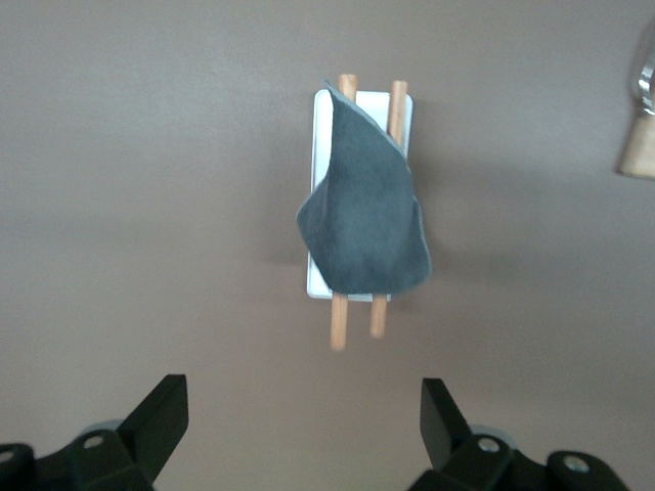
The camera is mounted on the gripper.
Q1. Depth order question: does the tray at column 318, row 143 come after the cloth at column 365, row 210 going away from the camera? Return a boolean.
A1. true

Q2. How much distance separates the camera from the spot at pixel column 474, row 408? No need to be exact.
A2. 0.54m

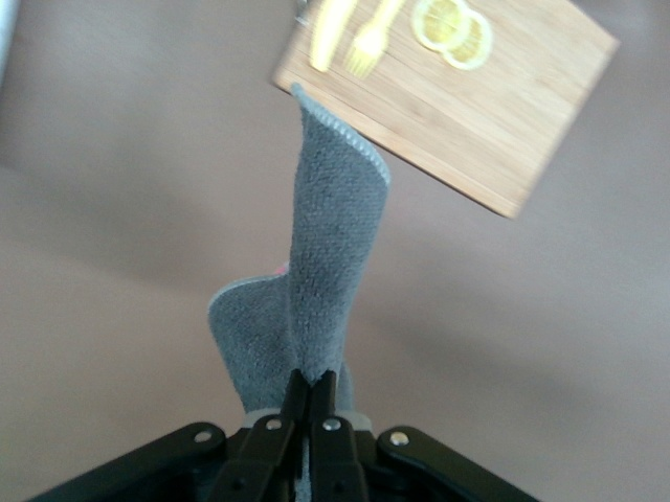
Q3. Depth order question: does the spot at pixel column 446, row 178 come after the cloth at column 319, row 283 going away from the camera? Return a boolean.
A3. true

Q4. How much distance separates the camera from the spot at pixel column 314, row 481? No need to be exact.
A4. 0.09m

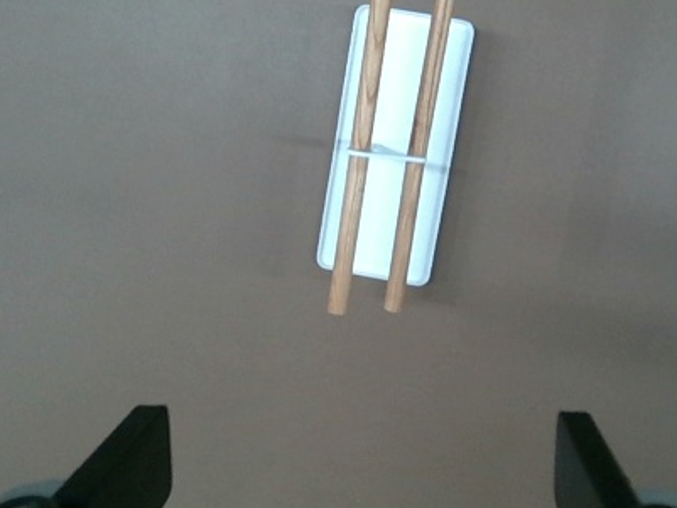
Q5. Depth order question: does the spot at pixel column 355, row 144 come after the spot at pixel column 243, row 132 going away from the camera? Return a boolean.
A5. false

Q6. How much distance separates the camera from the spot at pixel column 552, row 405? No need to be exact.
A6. 0.61m

